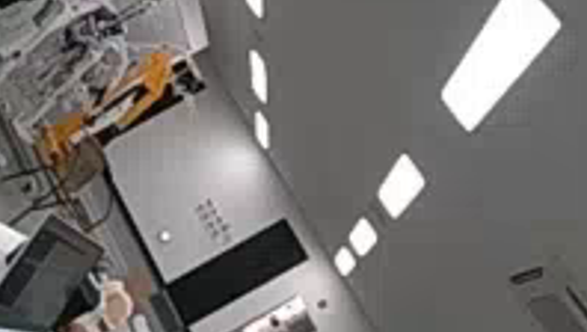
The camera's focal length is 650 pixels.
Input: Camera-to-point at column 478, row 131 range?
Output: 12.8 ft
Input: Find the depth of the point at column 16, row 238.
Output: 5.1 ft
Input: Is it the case that the point at column 401, row 226 lies farther from the camera than the point at column 179, row 179?
Output: no
Input: If you stretched a string from the point at column 478, row 131 straight to the point at column 238, row 244, how long would it be?
Output: 16.3 ft
Input: Distance of the point at column 579, row 111 from the lens?
Output: 9.9 ft
Input: Quick check: how far is the point at column 16, row 238 from the point at column 401, row 226?
Output: 15.7 ft
